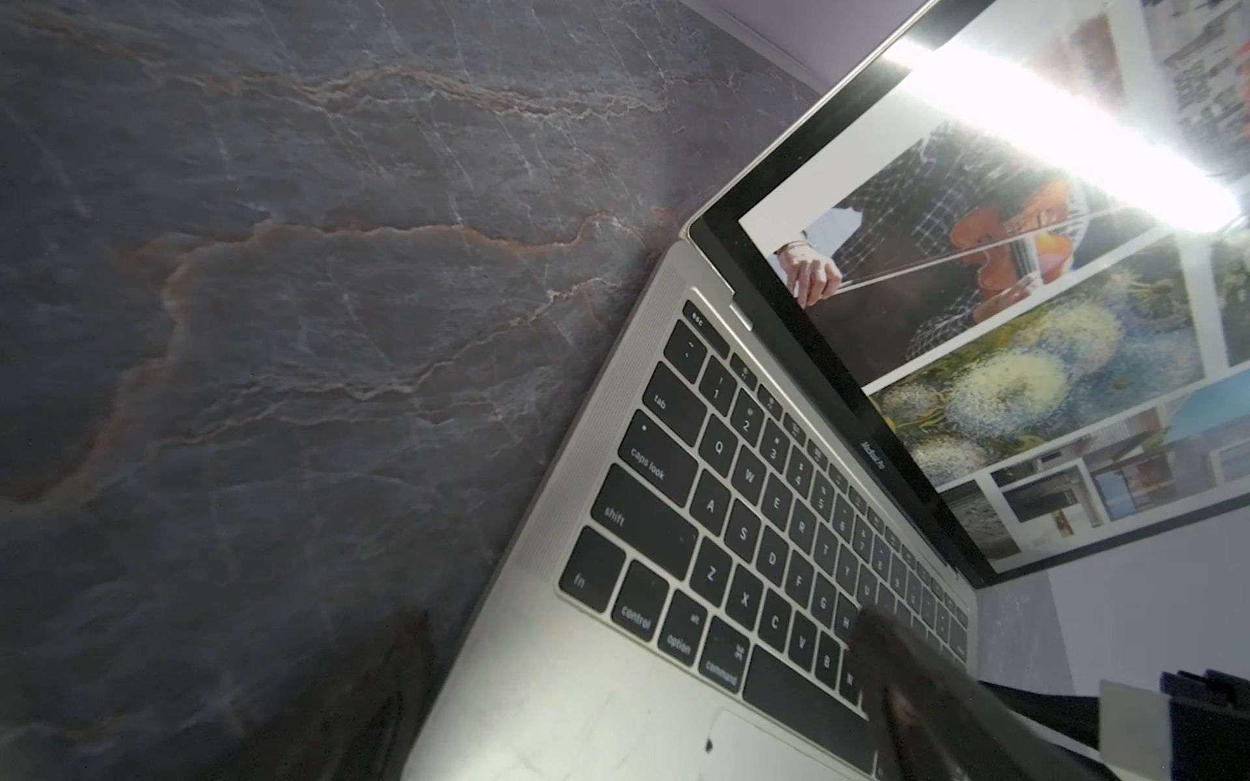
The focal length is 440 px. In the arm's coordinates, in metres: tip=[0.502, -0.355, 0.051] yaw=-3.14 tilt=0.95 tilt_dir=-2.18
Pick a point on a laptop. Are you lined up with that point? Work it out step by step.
Laptop: at (575, 696)
Going straight down, the gripper lands at: (570, 613)
Offset right in the image ≈ 0.003 m
Offset up in the image ≈ -0.019 m
Image right, in the arm's axes = (cos(yaw), sin(yaw)) = (cos(-3.14), sin(-3.14)) = (-1.000, -0.002)
Image up, in the arm's axes = (-sin(yaw), cos(yaw)) = (0.002, -1.000)
Move = offset right · image right + offset up · image up = 0.003 · (-1.000, -0.002) + (-0.019) · (0.002, -1.000) = (-0.003, 0.019) m
Goal = tip + move = (0.502, -0.355) + (-0.003, 0.019) = (0.499, -0.336) m
Length of the move = √((-0.003)² + 0.019²) = 0.019 m
Lined up (within 0.02 m)? 0.019 < 0.02, so yes
